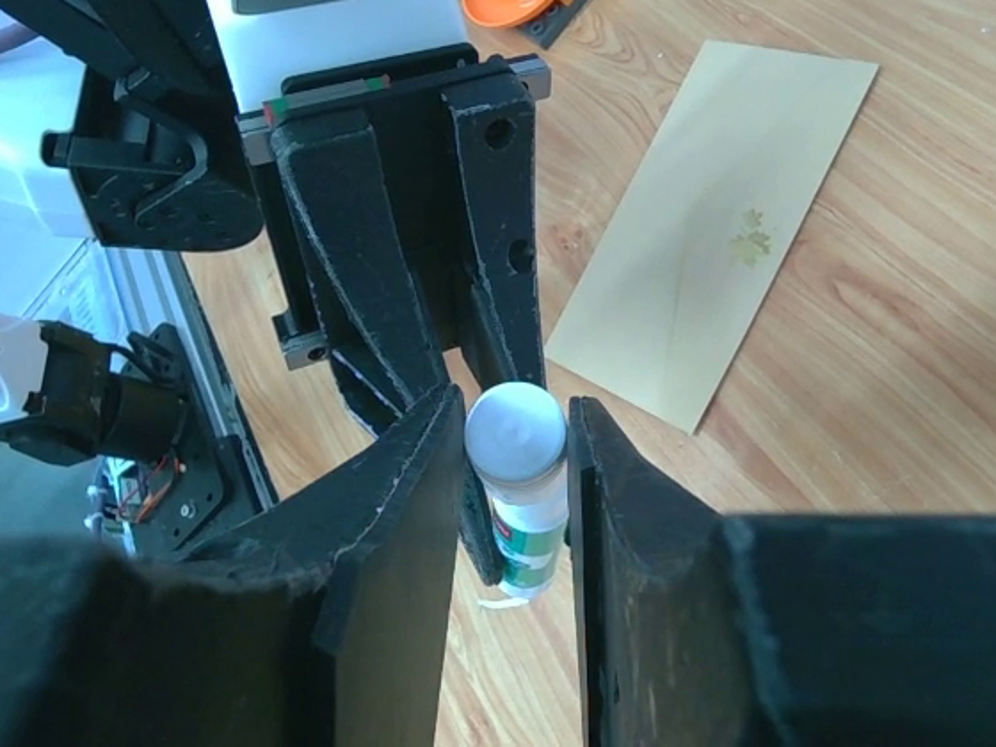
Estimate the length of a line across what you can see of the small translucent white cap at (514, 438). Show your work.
True span: about 1.8 cm
Edges: (514, 383), (514, 482)
Span in the image = 482 - 383 = 99 px
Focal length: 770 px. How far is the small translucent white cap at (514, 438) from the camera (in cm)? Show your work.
Distance from the camera = focal length * true span / span in the image = 770 * 1.8 / 99 = 14.0 cm
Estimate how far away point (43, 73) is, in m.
0.27
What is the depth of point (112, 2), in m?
0.20
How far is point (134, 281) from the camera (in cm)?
72.7
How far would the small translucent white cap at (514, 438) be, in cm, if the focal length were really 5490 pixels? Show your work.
Distance from the camera = focal length * true span / span in the image = 5490 * 1.8 / 99 = 99.8 cm
